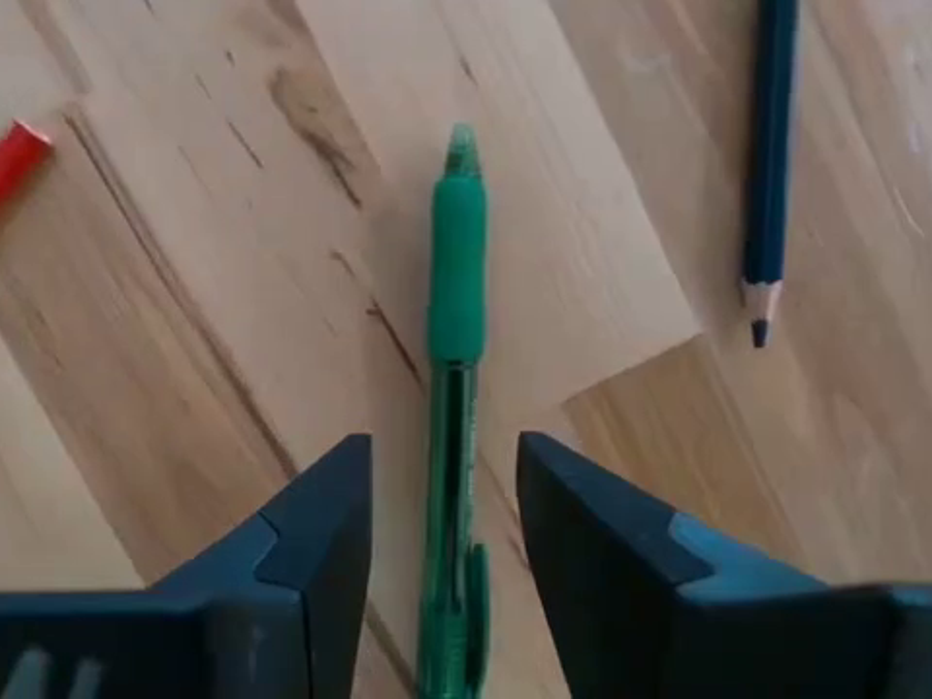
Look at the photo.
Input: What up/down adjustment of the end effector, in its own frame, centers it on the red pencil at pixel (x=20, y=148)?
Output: 5.0 cm up.
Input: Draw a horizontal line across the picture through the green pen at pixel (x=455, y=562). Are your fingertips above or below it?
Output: Above.
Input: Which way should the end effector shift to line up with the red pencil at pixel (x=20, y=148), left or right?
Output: Left.
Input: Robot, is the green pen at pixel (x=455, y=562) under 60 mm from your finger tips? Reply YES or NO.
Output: YES.
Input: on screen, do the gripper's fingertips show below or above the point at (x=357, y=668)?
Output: Above.
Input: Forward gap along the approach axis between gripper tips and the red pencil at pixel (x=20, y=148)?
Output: About 3.8 cm.
